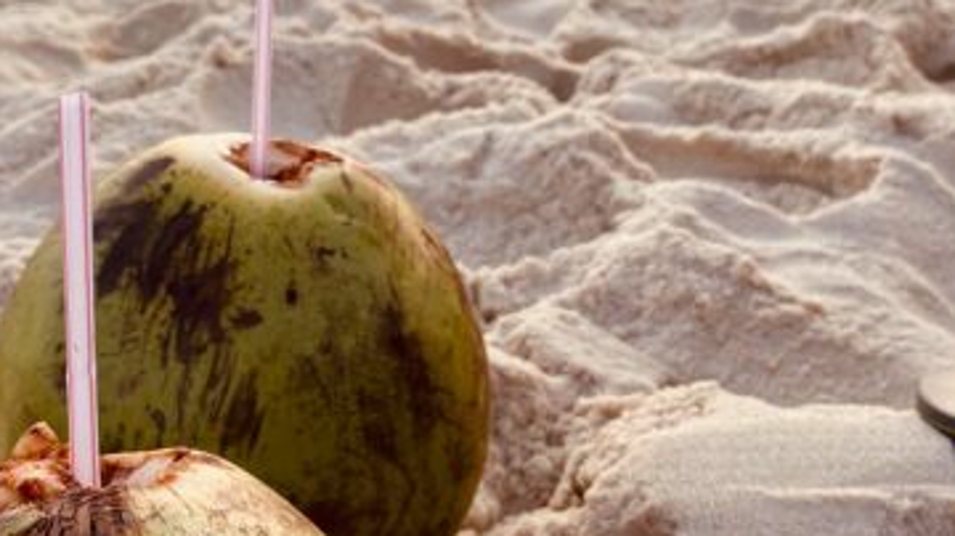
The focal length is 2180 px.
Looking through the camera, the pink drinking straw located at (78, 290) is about 0.503 m away.
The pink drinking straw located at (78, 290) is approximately 0.006 m in width.
